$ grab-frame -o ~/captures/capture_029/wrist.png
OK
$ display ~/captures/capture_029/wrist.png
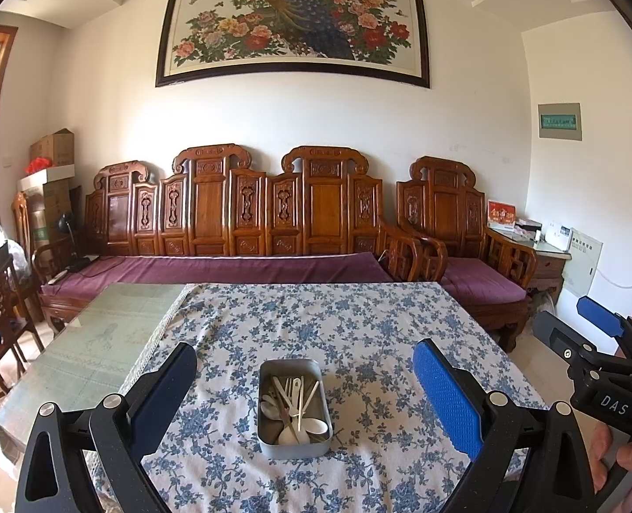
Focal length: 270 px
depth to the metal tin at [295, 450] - 348 mm
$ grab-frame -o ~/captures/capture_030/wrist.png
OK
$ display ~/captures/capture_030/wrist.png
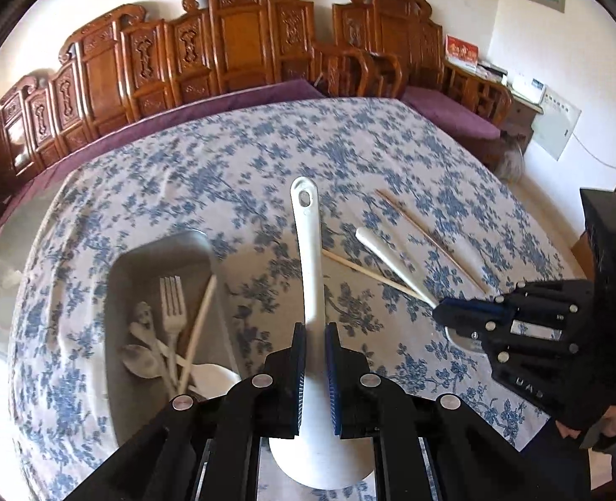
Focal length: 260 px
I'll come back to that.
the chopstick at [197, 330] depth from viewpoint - 227 mm
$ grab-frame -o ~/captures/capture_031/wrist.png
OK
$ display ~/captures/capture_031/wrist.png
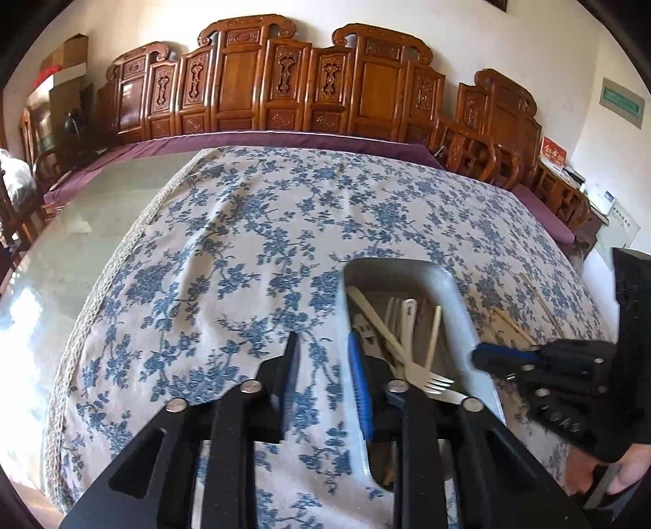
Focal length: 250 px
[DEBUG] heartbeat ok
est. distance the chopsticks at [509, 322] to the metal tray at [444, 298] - 133 mm
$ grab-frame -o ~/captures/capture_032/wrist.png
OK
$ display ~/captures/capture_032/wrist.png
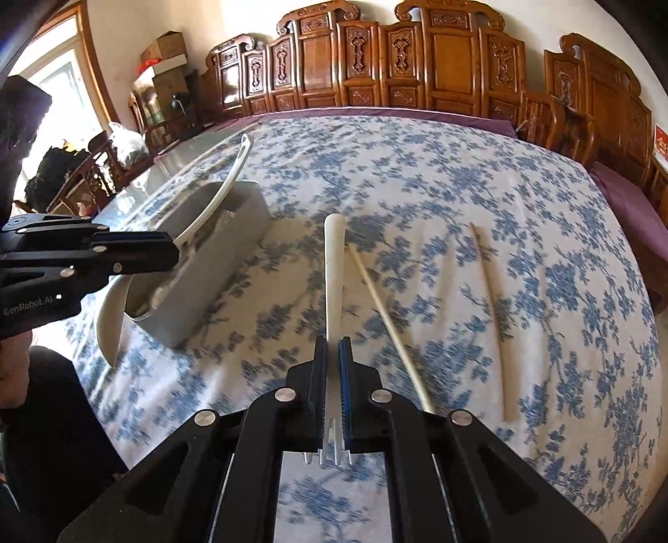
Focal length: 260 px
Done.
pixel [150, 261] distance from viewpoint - 113 mm
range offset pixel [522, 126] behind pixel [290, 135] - 129 mm
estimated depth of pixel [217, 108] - 1476 mm
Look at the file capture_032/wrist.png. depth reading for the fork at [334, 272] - 143 mm
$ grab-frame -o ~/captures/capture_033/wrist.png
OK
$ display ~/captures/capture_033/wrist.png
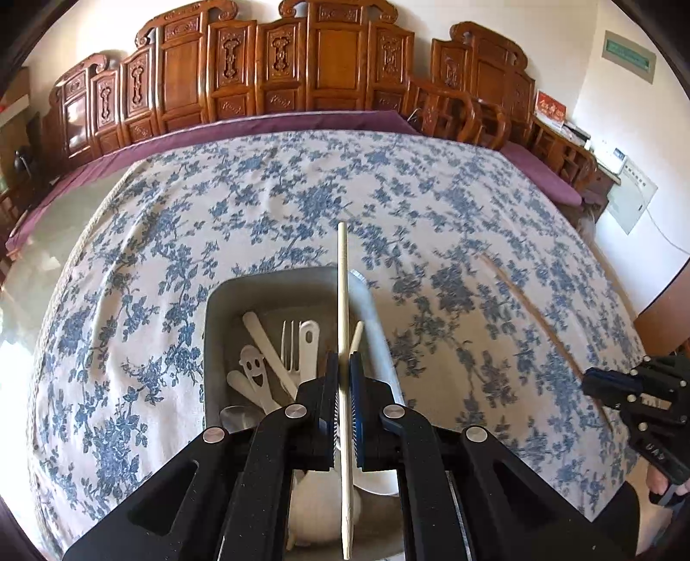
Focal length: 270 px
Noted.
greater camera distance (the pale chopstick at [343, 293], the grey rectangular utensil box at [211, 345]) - The grey rectangular utensil box
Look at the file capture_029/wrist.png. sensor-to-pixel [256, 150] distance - 1555 mm
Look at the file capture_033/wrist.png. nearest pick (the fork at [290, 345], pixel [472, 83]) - The fork at [290, 345]
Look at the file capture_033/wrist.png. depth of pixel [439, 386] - 212 mm
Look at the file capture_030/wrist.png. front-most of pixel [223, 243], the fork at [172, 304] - The fork at [172, 304]
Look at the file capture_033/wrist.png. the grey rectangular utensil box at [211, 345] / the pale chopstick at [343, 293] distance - 104 mm
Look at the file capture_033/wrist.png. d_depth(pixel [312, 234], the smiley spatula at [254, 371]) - 114 mm
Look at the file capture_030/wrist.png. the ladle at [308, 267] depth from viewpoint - 140 mm
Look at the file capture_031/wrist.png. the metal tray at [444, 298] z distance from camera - 257 mm
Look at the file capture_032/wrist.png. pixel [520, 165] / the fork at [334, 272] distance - 456 mm
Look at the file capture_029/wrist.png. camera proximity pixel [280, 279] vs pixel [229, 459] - Pixel [229, 459]
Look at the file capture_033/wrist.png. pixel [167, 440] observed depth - 159 mm
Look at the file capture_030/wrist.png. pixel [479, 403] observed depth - 181 mm
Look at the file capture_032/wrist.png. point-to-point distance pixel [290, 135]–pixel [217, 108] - 1535 mm
